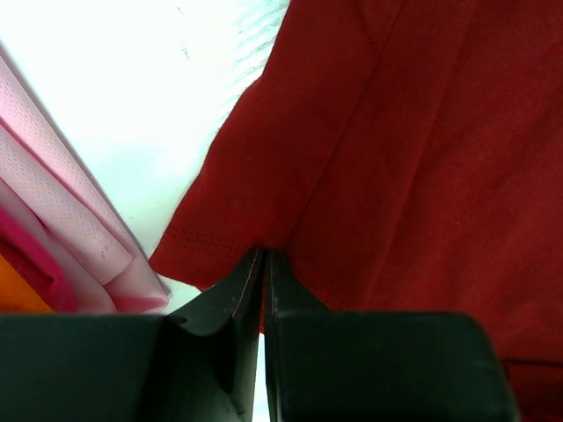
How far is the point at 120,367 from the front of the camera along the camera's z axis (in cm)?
3.2

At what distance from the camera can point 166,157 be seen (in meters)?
0.14

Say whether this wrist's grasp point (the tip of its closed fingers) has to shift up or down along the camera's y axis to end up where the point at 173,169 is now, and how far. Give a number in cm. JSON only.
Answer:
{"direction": "up", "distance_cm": 3.6}

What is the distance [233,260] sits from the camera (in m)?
0.14

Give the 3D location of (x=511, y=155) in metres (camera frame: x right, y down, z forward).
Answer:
(0.085, -0.022, 0.123)

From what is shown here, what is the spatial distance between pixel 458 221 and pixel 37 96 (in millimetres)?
170

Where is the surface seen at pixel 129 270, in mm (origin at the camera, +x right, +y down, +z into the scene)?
(-67, 24, 155)

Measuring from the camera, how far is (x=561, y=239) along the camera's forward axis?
134 millimetres

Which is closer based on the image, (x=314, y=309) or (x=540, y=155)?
(x=314, y=309)

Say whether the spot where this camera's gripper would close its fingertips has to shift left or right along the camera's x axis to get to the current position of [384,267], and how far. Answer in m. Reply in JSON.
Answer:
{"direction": "right", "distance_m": 0.050}

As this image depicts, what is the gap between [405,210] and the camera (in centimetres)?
13.4

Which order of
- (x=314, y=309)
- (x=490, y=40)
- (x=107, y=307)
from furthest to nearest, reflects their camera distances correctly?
(x=107, y=307) > (x=490, y=40) > (x=314, y=309)

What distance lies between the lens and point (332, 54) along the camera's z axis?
0.374 ft

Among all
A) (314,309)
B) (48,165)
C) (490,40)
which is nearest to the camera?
(314,309)

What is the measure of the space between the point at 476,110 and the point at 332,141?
5.1 cm

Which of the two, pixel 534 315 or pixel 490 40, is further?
pixel 534 315

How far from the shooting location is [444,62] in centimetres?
11.2

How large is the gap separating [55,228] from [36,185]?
0.060 ft

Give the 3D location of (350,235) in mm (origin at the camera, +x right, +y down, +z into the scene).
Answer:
(29, 7, 138)

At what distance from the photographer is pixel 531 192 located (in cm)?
12.8

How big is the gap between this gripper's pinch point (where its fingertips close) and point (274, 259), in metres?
0.02

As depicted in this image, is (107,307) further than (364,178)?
Yes

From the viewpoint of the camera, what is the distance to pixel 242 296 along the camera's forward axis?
0.09 meters

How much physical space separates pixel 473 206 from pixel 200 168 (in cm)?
10.8

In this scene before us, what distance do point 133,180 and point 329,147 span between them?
0.267ft

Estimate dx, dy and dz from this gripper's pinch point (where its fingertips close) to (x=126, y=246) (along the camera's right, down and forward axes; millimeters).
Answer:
(-62, -4, 3)
